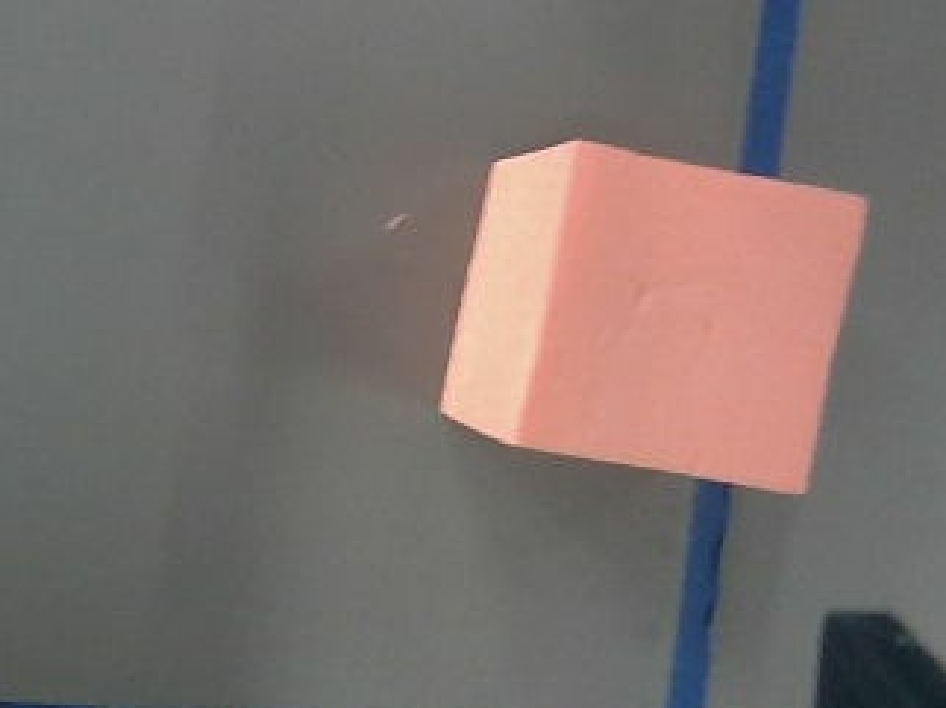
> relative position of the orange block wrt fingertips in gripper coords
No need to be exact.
53 mm right, 18 mm up and 113 mm forward
